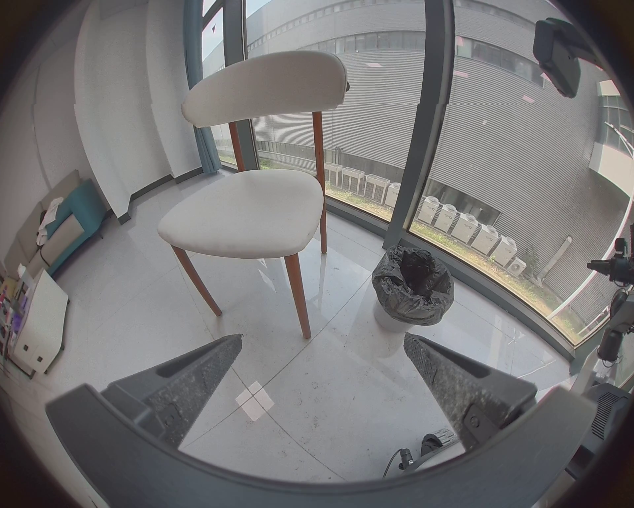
(1) what is distance of the spot at (336, 362) to the camera
Answer in a sentence.
Solution: The depth of the spot at (336, 362) is 49.2 cm.
(2) What's the spatial distance between the spot at (208, 176) and the spot at (344, 350)? Reply in plain English.
Solution: Straight-line distance, the spot at (208, 176) to the spot at (344, 350): 214.2 cm.
(3) Any idea how far the spot at (294, 225) is from the spot at (281, 270)? Answer in a sentence.
Solution: In the real scene, the spot at (294, 225) and the spot at (281, 270) are separated by 49.6 cm, point to point.
(4) please estimate depth for the spot at (344, 350)
Answer in a sentence.
Solution: The spot at (344, 350) appears at a camera distance of 51.9 cm.
(5) The spot at (336, 362) from the spot at (279, 161), distance? Answer in a sentence.
Solution: The spot at (279, 161) lies at a distance from the spot at (336, 362) of about 135.0 cm.
